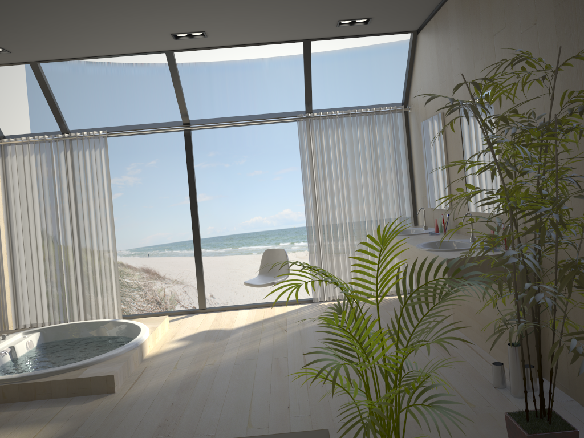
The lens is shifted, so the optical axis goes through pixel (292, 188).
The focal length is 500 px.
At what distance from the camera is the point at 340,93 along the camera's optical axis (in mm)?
15743

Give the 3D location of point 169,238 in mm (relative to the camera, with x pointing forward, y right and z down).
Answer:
(15438, -3758, 1511)

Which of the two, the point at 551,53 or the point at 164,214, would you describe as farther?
the point at 164,214

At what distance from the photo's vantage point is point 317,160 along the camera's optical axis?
5546 millimetres

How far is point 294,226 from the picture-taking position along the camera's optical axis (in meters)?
15.9

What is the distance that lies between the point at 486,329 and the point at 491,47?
1951mm

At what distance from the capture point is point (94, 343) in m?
4.67

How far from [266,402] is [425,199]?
2.96m

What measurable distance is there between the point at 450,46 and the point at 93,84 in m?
12.8

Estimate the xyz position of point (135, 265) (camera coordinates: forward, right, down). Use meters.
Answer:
(15.04, -4.66, 2.29)

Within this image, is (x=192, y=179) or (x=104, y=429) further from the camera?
(x=192, y=179)

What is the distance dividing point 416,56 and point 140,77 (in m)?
11.9

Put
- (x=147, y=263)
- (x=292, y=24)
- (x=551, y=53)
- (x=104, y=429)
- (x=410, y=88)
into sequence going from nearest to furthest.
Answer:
(x=551, y=53) → (x=104, y=429) → (x=292, y=24) → (x=410, y=88) → (x=147, y=263)

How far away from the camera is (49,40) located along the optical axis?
440cm

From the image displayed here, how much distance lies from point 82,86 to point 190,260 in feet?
19.7

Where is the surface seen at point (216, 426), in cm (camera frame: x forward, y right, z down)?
(281, -42, 132)

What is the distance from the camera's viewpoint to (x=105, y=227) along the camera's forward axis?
554 centimetres

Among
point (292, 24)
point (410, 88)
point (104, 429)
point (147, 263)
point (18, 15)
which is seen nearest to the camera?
point (104, 429)

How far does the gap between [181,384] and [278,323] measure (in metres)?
1.54

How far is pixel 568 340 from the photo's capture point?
1847mm

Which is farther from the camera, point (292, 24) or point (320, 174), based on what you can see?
point (320, 174)

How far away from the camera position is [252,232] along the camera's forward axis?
15906 millimetres

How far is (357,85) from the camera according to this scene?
15.6 meters
